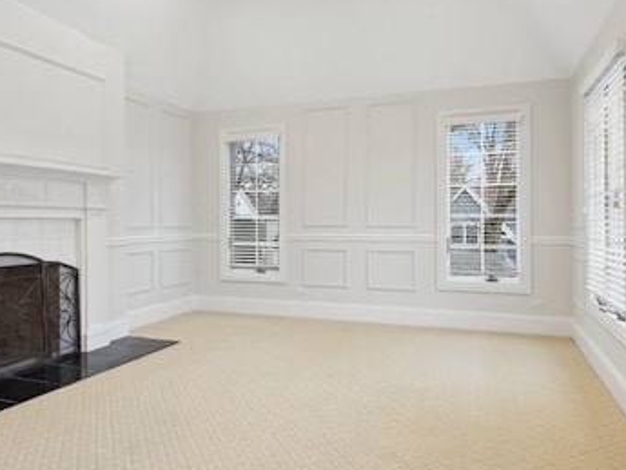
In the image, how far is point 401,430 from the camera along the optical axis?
2.84 metres

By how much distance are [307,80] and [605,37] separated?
3131mm

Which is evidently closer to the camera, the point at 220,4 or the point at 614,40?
the point at 614,40

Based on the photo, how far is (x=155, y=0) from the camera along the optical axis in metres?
4.86

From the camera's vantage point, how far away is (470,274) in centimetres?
557

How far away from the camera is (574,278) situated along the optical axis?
503 centimetres

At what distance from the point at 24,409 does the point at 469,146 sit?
15.2 feet

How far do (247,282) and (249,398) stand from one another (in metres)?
3.19

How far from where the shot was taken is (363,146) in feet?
19.4

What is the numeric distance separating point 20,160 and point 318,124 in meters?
3.21

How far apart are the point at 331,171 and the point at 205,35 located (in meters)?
2.06

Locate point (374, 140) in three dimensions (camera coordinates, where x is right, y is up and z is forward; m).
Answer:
(0.71, 1.08, 5.86)

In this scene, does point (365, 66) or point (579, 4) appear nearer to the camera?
point (579, 4)

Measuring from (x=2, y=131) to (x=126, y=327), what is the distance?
86.3 inches

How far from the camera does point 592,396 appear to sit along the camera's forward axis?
3362mm

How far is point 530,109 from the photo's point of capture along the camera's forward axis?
5204 mm

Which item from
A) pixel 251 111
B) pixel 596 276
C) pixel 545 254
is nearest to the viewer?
pixel 596 276

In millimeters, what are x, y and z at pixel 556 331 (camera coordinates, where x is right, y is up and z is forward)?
(2454, -966, 5150)

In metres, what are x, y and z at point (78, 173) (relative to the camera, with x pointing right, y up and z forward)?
(-1.98, 0.52, 4.40)

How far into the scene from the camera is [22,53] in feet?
13.0

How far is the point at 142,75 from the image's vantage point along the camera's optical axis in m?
5.46

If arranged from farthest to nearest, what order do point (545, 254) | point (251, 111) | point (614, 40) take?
point (251, 111) → point (545, 254) → point (614, 40)

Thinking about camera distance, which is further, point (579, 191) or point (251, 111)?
point (251, 111)
